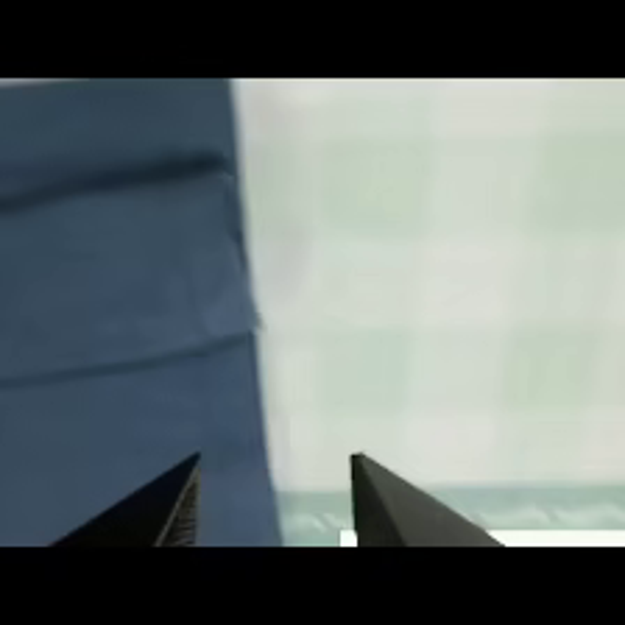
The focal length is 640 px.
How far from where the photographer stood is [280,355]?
0.278 m

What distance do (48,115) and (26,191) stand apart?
1.19 inches

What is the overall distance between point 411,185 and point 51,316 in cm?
15.8

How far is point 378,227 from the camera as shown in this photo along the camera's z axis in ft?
0.859

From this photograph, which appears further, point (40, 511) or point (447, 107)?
point (40, 511)

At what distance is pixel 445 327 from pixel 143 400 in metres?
0.136

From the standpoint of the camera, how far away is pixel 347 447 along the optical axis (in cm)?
29.5

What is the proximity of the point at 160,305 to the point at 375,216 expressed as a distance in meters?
0.096

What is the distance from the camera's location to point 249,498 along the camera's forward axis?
0.992 ft

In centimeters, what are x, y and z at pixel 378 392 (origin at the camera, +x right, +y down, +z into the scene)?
(4.8, 2.0, 28.6)

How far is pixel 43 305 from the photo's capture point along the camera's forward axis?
10.52 inches

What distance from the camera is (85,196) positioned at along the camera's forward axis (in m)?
0.253

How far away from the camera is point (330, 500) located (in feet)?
0.997

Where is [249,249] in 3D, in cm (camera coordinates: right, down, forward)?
(-0.9, -4.1, 26.3)

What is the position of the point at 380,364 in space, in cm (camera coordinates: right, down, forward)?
(4.8, 0.7, 28.1)

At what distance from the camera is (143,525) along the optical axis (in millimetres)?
140

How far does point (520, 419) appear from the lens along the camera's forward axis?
29.3cm

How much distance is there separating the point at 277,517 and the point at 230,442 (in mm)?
47
